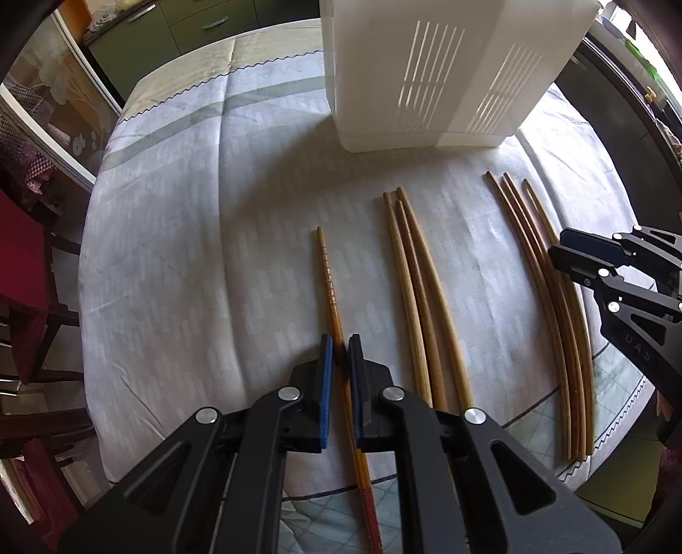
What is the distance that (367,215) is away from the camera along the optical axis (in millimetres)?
146

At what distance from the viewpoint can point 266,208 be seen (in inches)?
5.80

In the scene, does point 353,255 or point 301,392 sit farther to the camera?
point 353,255

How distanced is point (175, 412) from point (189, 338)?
0.159 feet

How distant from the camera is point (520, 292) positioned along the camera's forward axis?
136 millimetres

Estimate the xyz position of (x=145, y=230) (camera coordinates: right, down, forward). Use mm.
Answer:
(-136, -34, 145)

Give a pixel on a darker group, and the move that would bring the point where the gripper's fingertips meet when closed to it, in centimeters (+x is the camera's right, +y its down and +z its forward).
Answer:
(537, 264), offset (13.3, -4.5, 0.8)

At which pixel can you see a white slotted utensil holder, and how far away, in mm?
(426, 73), 93 mm

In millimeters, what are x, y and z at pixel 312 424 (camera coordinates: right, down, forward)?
(-8, 44, 71)

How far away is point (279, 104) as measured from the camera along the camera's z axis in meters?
0.17

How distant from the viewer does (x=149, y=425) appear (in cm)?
11.6

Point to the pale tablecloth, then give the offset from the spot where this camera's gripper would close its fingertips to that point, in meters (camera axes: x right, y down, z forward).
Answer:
(192,235), offset (-0.091, -0.062, 0.013)

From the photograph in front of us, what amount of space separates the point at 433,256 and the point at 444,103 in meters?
0.09

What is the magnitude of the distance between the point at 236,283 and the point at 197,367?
2.10 inches

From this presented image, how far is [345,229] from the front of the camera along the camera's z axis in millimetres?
144

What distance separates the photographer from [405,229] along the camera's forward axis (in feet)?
0.47

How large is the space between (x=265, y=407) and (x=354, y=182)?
13.0cm

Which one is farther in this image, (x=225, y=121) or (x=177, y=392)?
(x=225, y=121)

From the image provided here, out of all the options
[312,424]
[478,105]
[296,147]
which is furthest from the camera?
[296,147]

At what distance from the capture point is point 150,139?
6.53 inches
